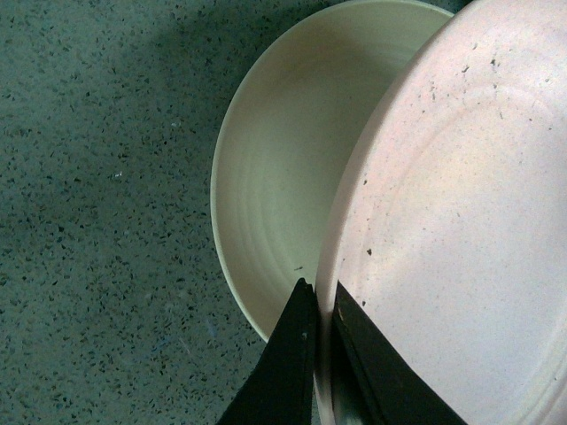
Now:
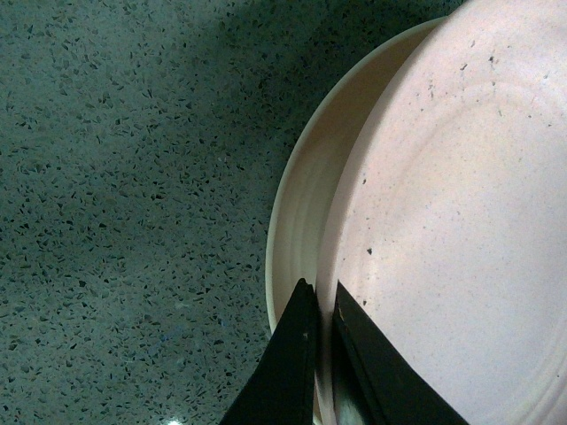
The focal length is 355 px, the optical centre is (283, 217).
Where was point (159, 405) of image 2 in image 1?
[130, 333]
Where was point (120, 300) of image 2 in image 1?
[93, 242]
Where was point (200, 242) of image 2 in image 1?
[161, 192]
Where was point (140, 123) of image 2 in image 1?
[106, 95]
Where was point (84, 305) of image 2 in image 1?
[63, 246]
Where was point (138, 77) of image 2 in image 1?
[104, 57]
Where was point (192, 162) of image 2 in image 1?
[151, 126]
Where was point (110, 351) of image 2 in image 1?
[86, 286]
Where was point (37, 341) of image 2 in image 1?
[23, 277]
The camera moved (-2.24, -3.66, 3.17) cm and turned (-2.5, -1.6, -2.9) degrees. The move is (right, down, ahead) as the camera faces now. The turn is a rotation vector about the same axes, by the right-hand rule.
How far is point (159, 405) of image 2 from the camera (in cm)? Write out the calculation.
Same point in image 1: (130, 333)
Lens distortion: small
Without the rotation = (130, 333) rotated by (2.5, 1.6, 2.9) degrees = (138, 307)
Disparity in y = 307 - 405 = -98 px
Pixels from centre = 307 - 217 = 90 px
Depth = (focal length · move down - pixels from centre · move ahead) / disparity = (355 · (-3.66) - 90 · 3.17) / (-98) = (-1299.3 - 285.3) / (-98) = -1584.6 / (-98) = 16.2 cm
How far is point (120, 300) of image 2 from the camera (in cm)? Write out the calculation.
Same point in image 1: (93, 242)
Lens distortion: small
Without the rotation = (93, 242) rotated by (2.5, 1.6, 2.9) degrees = (105, 217)
Disparity in y = 217 - 300 = -83 px
Pixels from centre = 217 - 217 = 0 px
Depth = (focal length · move down - pixels from centre · move ahead) / disparity = (355 · (-3.66) - 0 · 3.17) / (-83) = (-1299.3 - 0) / (-83) = -1299.3 / (-83) = 15.7 cm
